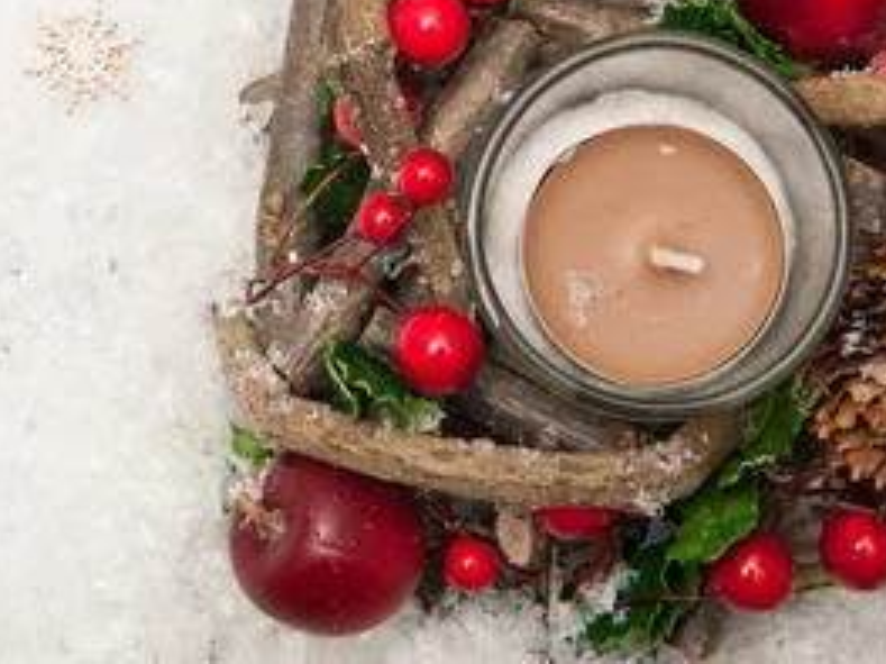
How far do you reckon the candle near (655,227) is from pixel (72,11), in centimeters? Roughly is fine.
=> 11
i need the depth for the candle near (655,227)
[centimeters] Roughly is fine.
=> 40
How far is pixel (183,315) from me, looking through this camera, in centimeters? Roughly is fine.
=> 45
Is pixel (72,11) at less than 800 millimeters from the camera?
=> Yes.
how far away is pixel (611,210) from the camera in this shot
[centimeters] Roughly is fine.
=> 40
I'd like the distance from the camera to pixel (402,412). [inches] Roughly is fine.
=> 16
